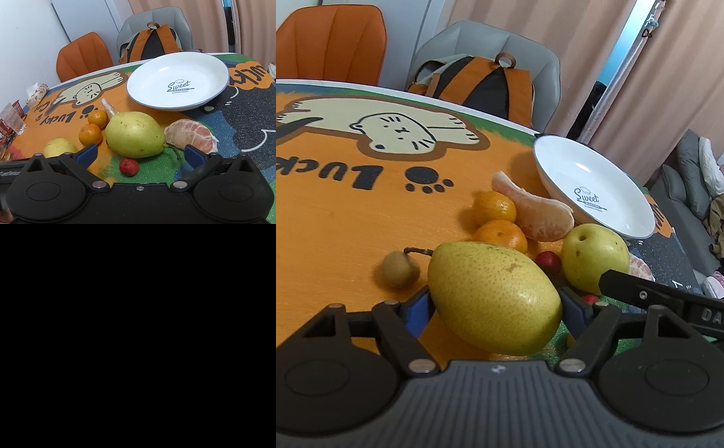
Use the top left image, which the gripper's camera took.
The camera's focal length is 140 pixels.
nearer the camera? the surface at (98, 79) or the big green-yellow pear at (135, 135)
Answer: the big green-yellow pear at (135, 135)
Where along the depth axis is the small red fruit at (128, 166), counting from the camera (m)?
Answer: roughly 0.168 metres
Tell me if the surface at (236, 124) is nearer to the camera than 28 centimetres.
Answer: yes
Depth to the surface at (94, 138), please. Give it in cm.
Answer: roughly 21.9 centimetres
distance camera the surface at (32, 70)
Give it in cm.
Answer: roughly 76.5 centimetres
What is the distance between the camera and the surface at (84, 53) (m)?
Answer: roughly 1.005 metres
